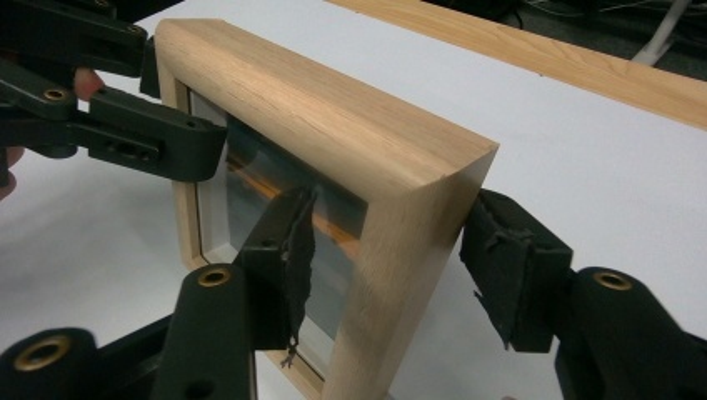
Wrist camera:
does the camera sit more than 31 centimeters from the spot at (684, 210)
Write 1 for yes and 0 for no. 0
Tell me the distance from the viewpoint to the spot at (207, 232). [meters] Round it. 0.17 meters.
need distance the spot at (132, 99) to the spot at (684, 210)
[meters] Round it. 0.27 meters.
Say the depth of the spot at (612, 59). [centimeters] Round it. 33 centimeters.
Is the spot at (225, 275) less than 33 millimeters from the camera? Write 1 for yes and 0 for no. 0
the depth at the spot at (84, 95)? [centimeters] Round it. 16 centimeters.
